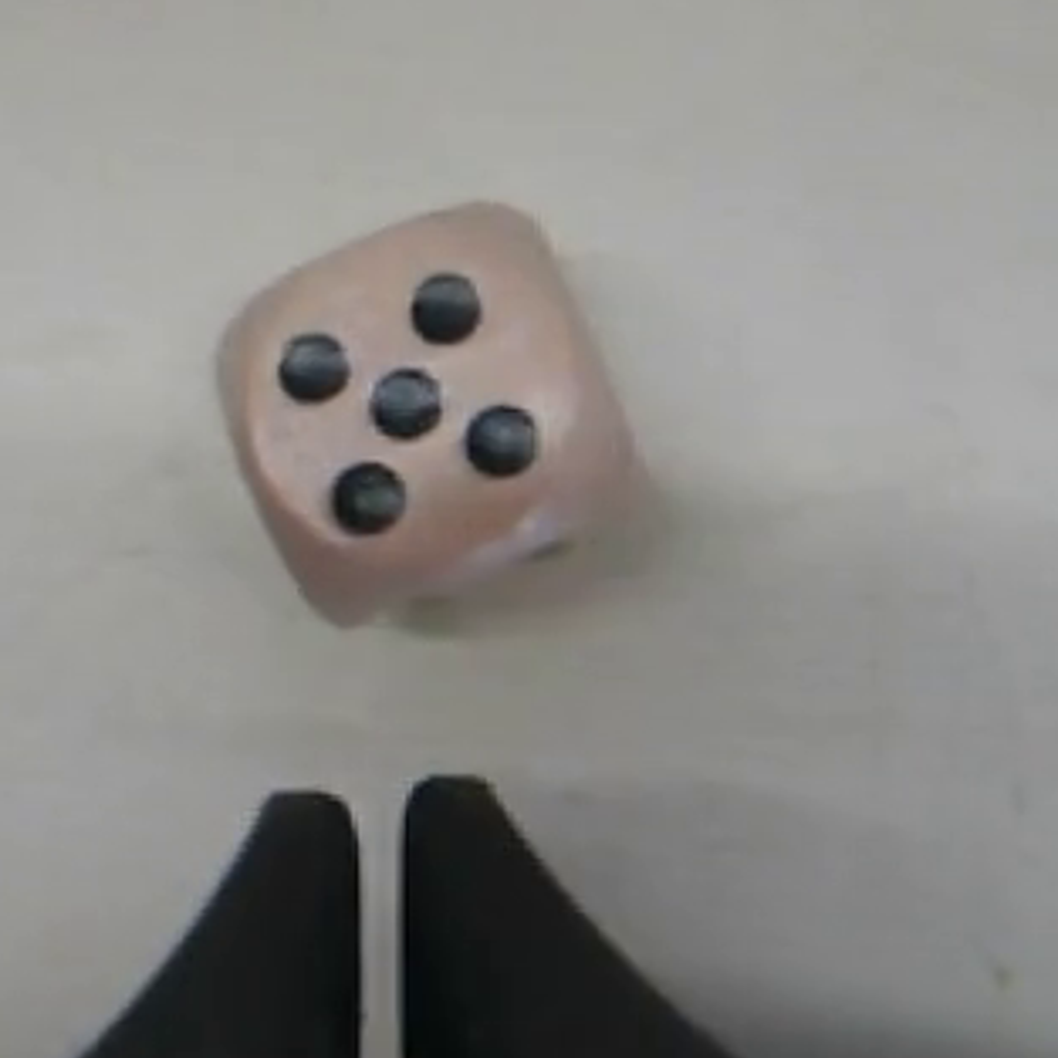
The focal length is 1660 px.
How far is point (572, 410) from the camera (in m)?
0.129
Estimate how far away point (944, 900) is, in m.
0.149
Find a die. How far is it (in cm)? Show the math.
Pixel: (424, 417)
Edge pixels: (251, 486), (587, 335)
Apparent size = √((587 − 251)² + (486 − 335)²) = 368 px
Real size ≈ 2.9 cm
Distance = focal length × real size / apparent size = 1660 × 2.9 / 368 = 13.1 cm
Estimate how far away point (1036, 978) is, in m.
0.148
